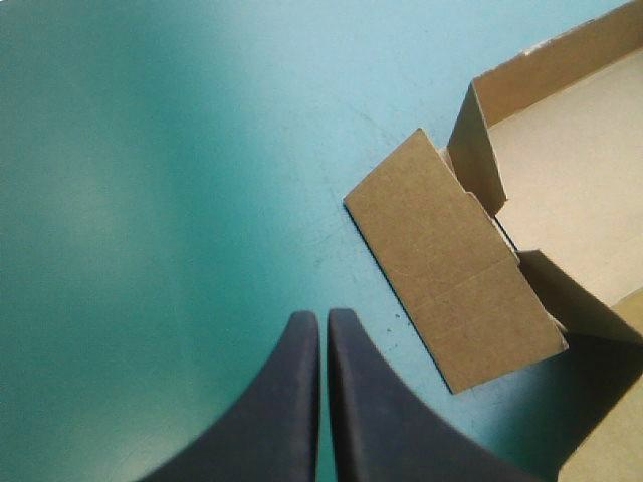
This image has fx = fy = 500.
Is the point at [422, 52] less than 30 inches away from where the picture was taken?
yes
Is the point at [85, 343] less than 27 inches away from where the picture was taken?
yes
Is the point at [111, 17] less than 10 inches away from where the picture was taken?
no
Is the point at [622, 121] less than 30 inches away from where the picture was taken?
yes
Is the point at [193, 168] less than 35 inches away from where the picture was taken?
yes
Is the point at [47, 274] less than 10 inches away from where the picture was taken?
no
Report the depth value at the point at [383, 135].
The point at [383, 135] sits 17.7 inches from the camera.
